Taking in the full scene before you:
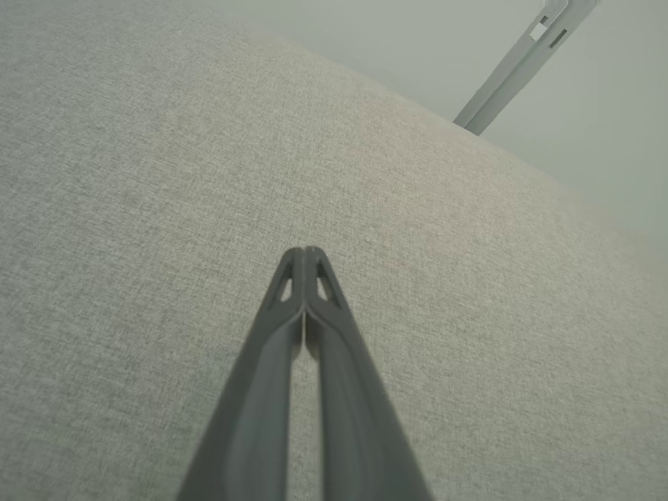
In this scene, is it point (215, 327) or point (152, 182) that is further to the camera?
point (152, 182)

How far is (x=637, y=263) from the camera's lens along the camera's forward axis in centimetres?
39.1

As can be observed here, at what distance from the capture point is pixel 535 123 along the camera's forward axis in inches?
29.19

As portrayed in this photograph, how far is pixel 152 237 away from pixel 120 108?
3.78 inches

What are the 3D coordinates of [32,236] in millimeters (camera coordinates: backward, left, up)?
(-126, 126, 6)

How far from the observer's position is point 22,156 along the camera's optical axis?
0.463 ft

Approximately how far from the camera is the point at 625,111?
709 mm

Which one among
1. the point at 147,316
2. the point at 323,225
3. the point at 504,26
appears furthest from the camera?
the point at 504,26

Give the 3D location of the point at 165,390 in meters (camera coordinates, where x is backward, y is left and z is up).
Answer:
(-0.124, 0.064, -0.054)

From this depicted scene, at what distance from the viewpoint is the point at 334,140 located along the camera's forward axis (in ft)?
0.856

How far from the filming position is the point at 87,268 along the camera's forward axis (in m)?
0.130

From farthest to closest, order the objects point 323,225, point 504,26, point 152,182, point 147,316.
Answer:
point 504,26 > point 323,225 > point 152,182 > point 147,316

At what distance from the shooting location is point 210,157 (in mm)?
192

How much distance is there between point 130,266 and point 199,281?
3.0cm

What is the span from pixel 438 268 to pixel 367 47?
1.890 feet

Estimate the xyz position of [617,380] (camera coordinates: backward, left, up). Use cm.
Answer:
(-24.5, -19.1, -8.8)

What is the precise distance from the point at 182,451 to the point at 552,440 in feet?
0.626

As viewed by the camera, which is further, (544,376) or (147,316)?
(544,376)

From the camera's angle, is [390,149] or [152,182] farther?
[390,149]

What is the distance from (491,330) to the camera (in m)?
0.215

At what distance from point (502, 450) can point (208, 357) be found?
0.496 ft

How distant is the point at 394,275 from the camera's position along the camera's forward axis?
20.4 centimetres

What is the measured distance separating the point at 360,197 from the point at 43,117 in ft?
0.624
